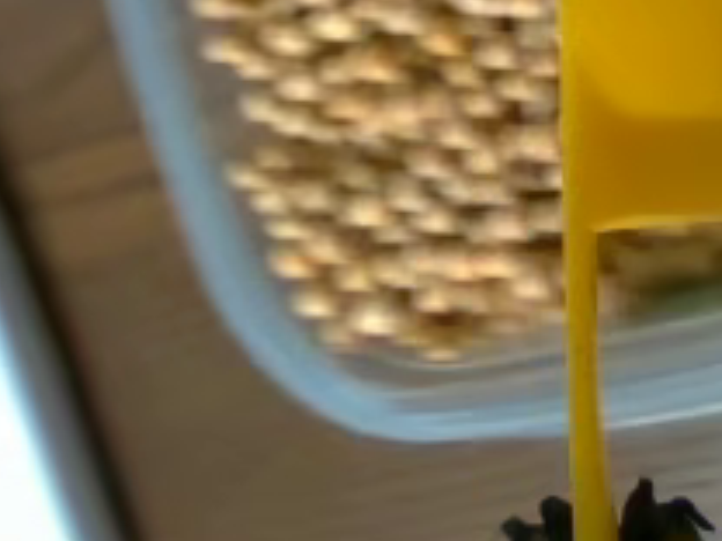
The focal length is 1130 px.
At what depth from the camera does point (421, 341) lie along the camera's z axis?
0.180 metres

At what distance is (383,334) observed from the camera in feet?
0.600

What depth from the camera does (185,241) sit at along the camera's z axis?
310 millimetres

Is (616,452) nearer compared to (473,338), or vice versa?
(473,338)

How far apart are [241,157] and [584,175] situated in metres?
0.103

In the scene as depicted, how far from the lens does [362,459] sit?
0.287 m

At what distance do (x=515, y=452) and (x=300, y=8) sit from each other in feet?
0.380

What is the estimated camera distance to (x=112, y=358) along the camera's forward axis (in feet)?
1.117

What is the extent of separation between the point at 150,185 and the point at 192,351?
0.046m

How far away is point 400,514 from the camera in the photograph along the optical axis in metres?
0.283

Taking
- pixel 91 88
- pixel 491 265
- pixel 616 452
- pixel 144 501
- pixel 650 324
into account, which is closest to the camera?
pixel 650 324

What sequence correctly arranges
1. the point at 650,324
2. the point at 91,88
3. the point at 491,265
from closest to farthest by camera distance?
the point at 650,324
the point at 491,265
the point at 91,88

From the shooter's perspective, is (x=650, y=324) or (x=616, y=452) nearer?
(x=650, y=324)

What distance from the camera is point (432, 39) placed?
0.183m

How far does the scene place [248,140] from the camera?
195 millimetres

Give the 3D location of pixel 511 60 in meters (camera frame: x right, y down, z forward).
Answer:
(0.024, -0.033, 0.176)

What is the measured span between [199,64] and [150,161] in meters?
0.119

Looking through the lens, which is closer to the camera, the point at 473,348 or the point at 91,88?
the point at 473,348

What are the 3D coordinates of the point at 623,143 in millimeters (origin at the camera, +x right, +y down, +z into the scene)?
(24, -11, 99)

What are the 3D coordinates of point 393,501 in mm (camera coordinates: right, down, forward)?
(9, 56, 284)

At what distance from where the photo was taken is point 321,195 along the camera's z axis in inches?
7.48
